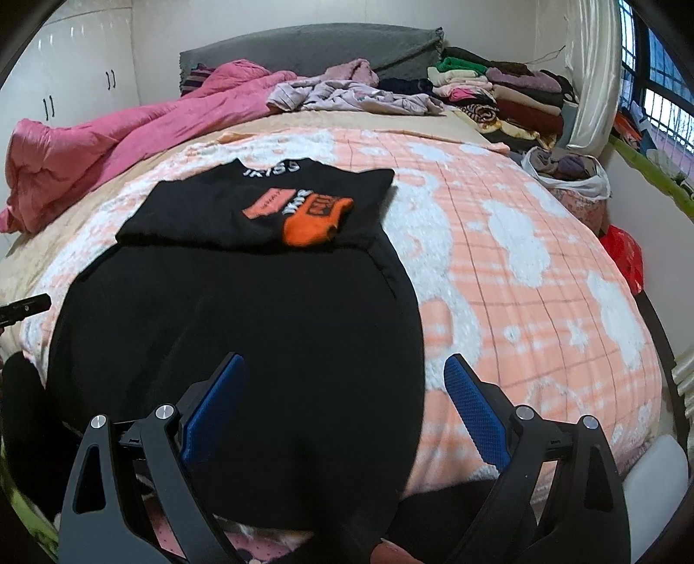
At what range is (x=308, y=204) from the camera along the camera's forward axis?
28.7cm

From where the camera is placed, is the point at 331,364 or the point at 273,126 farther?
the point at 273,126

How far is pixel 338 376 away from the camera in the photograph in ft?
0.553

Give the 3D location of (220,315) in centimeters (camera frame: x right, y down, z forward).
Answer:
(-10.0, 2.4, 19.7)

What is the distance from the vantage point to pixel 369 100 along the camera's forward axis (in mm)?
816

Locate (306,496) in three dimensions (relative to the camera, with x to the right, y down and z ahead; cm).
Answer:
(-2.2, 12.1, 11.6)

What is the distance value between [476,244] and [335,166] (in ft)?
0.892

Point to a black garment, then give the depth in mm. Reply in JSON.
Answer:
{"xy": [243, 339], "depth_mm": 185}

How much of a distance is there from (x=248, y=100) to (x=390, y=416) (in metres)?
1.153

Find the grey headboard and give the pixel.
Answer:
(312, 47)

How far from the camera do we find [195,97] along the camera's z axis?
1.201 metres

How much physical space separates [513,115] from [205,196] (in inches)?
69.36

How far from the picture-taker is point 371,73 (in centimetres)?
134.4

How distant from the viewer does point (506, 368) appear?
175 mm

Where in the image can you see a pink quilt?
(108, 143)

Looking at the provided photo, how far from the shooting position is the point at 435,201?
0.333m

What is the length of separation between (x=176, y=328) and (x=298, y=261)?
125 mm

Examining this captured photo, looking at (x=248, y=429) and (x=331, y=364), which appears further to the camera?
(x=331, y=364)

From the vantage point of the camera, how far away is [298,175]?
0.374 metres

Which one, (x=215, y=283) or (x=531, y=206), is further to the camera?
(x=531, y=206)
